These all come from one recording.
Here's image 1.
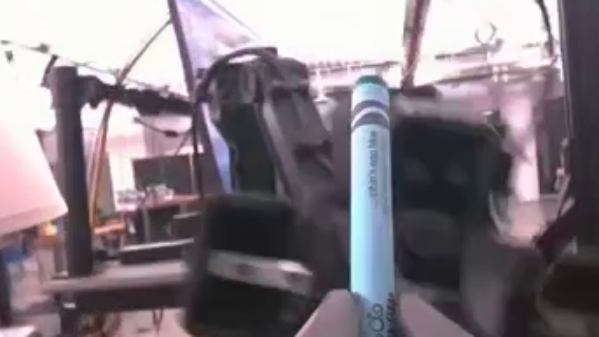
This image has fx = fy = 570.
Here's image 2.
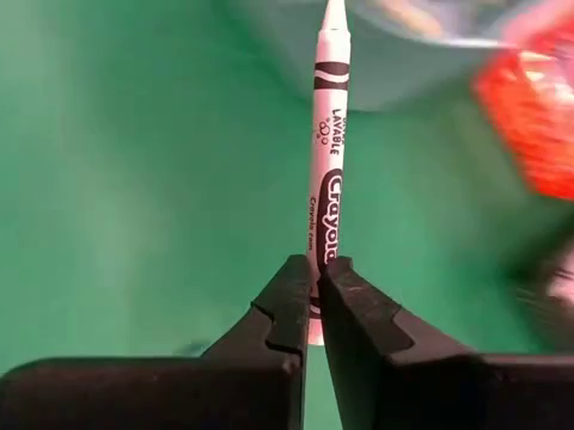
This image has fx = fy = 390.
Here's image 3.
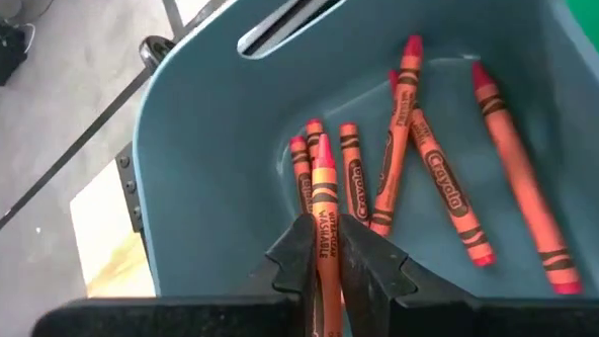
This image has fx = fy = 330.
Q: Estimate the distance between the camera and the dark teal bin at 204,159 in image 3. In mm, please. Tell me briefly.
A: Maybe 148 millimeters.
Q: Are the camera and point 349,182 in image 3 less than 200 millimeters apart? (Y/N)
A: Y
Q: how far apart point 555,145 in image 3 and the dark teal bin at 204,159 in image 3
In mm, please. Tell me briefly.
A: roughly 134 millimeters
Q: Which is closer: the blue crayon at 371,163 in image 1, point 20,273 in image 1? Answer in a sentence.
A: The blue crayon at 371,163 in image 1 is nearer the lens.
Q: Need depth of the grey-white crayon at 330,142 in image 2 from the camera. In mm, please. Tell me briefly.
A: About 96 millimeters from the camera.
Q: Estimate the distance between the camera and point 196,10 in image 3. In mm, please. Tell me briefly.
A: Its depth is about 1480 millimeters.
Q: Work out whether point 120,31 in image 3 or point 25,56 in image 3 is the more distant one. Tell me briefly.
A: point 25,56 in image 3
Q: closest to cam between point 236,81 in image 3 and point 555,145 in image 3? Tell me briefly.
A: Looks like point 555,145 in image 3.
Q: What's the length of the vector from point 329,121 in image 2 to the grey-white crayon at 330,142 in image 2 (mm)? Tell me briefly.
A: About 5 millimeters apart.
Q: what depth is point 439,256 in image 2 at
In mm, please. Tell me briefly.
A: Roughly 244 millimeters from the viewpoint.
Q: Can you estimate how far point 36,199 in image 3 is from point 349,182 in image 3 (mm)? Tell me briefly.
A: 2606 millimeters or so.
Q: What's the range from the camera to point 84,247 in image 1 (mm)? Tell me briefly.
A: Depth: 1057 millimeters.
